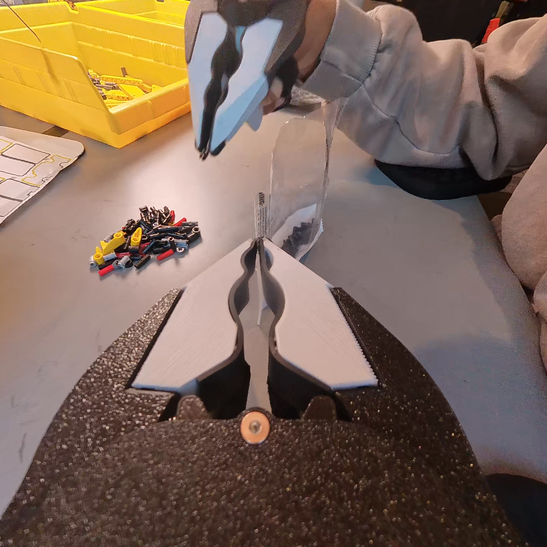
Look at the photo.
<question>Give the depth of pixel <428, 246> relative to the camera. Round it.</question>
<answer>0.28 meters</answer>
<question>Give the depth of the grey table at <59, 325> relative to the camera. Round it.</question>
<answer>0.18 meters</answer>
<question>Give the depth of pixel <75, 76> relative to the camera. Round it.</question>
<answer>0.27 meters</answer>
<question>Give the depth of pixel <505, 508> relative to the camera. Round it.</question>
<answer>0.14 meters</answer>
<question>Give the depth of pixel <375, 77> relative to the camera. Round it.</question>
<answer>0.28 meters</answer>
